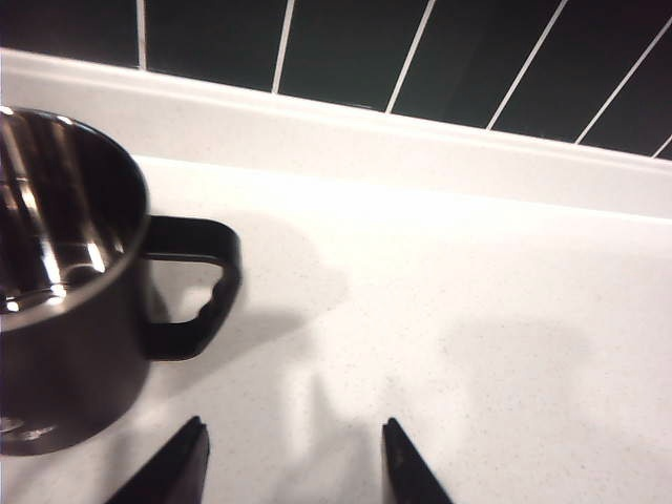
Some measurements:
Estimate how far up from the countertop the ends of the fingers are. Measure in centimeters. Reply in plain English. I'd estimate 13.2cm.
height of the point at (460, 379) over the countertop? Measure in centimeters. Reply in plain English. Its height is 0.0cm.
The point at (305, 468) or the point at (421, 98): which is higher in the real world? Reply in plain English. The point at (421, 98) is higher.
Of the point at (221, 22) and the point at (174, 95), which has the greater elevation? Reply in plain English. The point at (221, 22) is higher.
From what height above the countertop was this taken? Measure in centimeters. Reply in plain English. The camera is at 22.8cm.
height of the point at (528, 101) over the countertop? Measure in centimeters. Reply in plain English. It's 8.2cm up.
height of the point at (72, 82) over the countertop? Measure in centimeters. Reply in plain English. Its height is 5.0cm.
